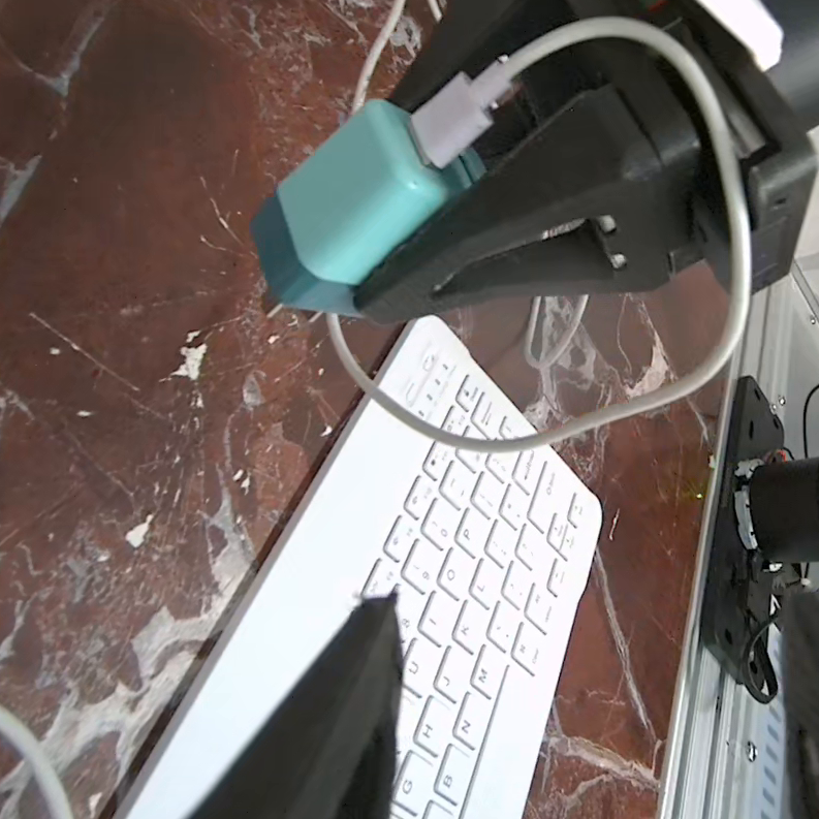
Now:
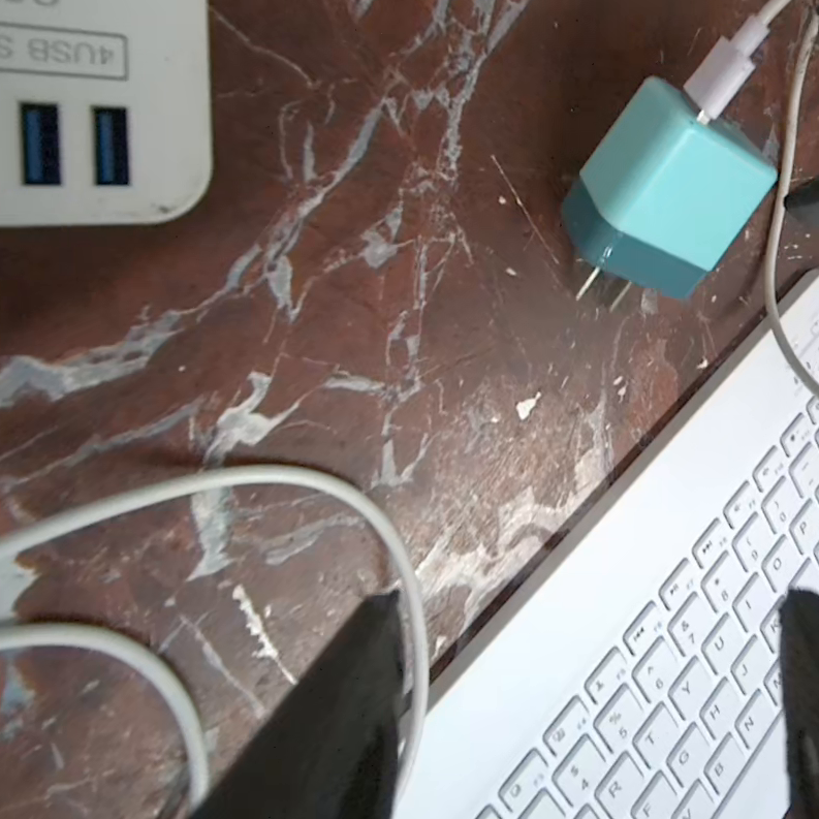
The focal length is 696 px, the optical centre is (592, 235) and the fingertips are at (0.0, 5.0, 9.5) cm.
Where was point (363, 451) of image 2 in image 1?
out of view
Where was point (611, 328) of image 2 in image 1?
[216, 430]
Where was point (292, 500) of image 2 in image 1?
out of view
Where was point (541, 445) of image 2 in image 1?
[166, 563]
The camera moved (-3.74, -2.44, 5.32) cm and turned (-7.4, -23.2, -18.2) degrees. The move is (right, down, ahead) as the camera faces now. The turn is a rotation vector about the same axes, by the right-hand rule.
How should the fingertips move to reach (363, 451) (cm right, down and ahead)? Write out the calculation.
In image 1: out of view, so can't triangulate
Depth ≈ 17.1 cm
Right of the camera ≈ -5.6 cm
Down from the camera ≈ 5.0 cm
Offset = (right, down, depth) − fingertips = (-5.6, 5.0, 17.1) − (0.0, 5.0, 9.5) = (-5.6, 0.0, 7.6) cm
Would the fingertips close on that exact spot? no
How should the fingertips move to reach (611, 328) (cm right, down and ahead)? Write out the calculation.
In image 1: (216, 430)
Lens distortion: small
With the camera's turn undone = (216, 430) rotated by (7.4, 23.2, 18.2) degrees = (507, 251)
Shift in x = 507 − 611 = -104 px
Pixels from centre = 507 − 592 = -85 px
Depth = (focal length × move right − pixels from centre × move ahead) / shift = (696 × (-3.74) − (-85) × 5.32) / (-104) = (-2603.04 − (-452.2)) / (-104) = -2150.84 / (-104) = 20.7 cm
Right of the camera ≈ 0.6 cm
Down from the camera ≈ 2.6 cm
Offset = (right, down, depth) − fingertips = (0.6, 2.6, 20.7) − (0.0, 5.0, 9.5) = (0.6, -2.4, 11.2) cm
Would the fingertips close on that exact spot? no
